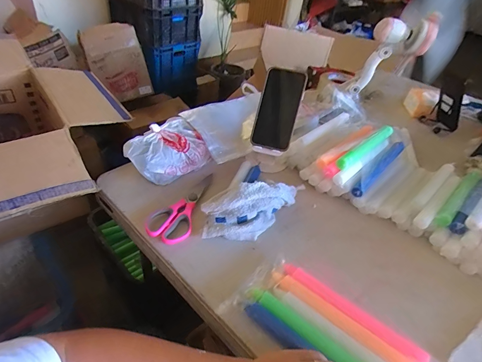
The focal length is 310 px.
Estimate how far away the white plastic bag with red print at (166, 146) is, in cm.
61.5
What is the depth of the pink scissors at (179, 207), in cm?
56.2
